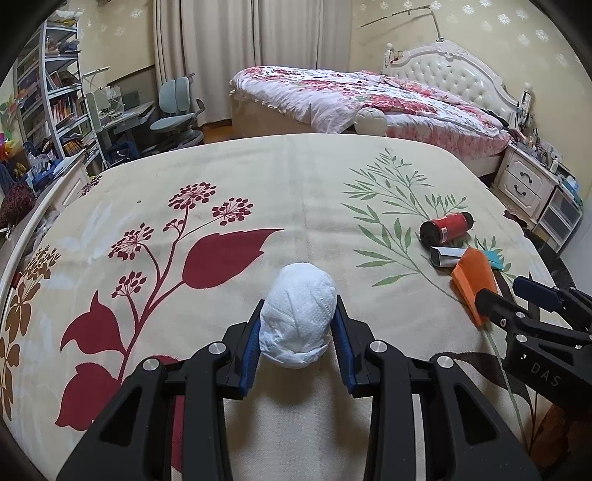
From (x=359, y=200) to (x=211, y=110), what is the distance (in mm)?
2800

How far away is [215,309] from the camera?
138 mm

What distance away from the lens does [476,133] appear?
82.3 centimetres

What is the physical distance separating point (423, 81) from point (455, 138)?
5.949 ft

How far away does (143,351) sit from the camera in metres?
0.113

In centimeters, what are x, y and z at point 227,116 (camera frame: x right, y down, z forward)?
(-85.6, -162.5, 235.5)

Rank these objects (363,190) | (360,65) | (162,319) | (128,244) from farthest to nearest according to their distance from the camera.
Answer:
(360,65)
(363,190)
(128,244)
(162,319)

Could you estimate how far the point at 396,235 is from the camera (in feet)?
0.606

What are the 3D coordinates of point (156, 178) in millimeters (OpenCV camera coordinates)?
(-201, -100, 268)

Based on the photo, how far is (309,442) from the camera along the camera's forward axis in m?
0.084

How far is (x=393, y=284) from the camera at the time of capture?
15.0 centimetres

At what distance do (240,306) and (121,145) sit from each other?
2036 mm

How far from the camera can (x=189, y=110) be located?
5.991 ft

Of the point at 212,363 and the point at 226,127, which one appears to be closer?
the point at 212,363

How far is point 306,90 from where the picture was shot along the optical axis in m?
0.752

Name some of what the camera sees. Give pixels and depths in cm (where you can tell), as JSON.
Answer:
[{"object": "cluttered desk", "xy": [125, 114], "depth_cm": 130.6}, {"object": "grey-blue swivel chair", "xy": [177, 107], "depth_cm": 174.8}, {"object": "white bookshelf", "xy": [55, 99]}, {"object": "white tufted headboard", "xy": [455, 77]}, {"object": "pink flowered quilt", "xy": [370, 99], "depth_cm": 61.4}, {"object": "white two-drawer nightstand", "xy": [525, 181]}]

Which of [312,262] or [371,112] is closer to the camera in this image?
[312,262]

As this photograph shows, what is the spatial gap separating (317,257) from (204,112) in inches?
111.63
